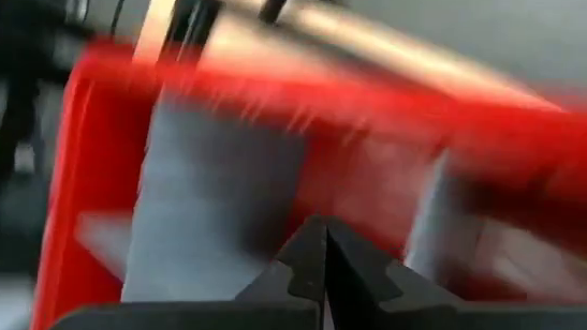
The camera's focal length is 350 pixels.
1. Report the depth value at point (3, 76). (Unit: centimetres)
66.7 cm
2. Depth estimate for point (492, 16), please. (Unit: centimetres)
29.9 cm
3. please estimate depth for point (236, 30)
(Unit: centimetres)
47.2 cm
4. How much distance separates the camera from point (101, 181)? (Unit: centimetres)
27.7 cm
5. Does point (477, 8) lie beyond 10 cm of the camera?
yes
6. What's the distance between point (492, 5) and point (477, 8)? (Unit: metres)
0.012 m
